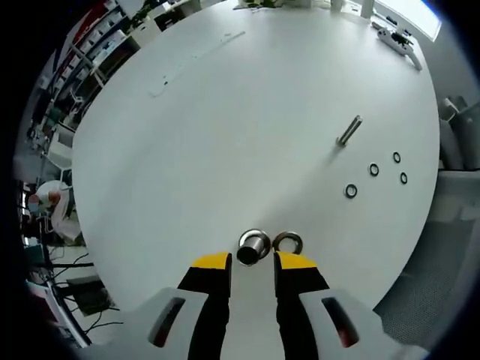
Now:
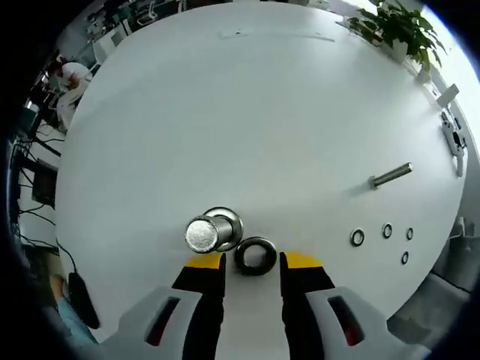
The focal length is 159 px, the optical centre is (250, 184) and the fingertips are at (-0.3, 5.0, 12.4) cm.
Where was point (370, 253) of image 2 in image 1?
[368, 194]
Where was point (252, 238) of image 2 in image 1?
[278, 236]
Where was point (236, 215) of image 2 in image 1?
[258, 230]
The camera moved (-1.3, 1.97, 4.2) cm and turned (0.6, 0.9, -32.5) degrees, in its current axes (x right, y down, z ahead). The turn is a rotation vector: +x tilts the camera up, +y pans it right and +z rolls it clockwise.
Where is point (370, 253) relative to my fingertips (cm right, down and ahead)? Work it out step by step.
In image 1: (368, 194)
Lens distortion: too large to triangulate
Depth by eye ~ 13.3 cm
Right of the camera ~ 14.0 cm
Down from the camera ~ 8.0 cm
Offset = (right, down, depth) - fingertips = (14.0, 8.0, 13.3) - (-0.3, 5.0, 12.4) = (14.3, 3.0, 0.9) cm
Would the fingertips close on that exact spot? no
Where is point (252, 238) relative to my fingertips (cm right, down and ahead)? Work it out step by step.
In image 1: (278, 236)
Lens distortion: small
Without the rotation = (278, 236) rotated by (-0.6, -0.9, 32.5) degrees = (243, 244)
Disparity in x = 243 - 252 = -9 px, too small to triangulate
Depth by eye ~ 13.0 cm
Right of the camera ~ 0.1 cm
Down from the camera ~ 4.6 cm
Offset = (right, down, depth) - fingertips = (0.1, 4.6, 13.0) - (-0.3, 5.0, 12.4) = (0.4, -0.4, 0.6) cm
Would the fingertips close on that exact spot? maybe
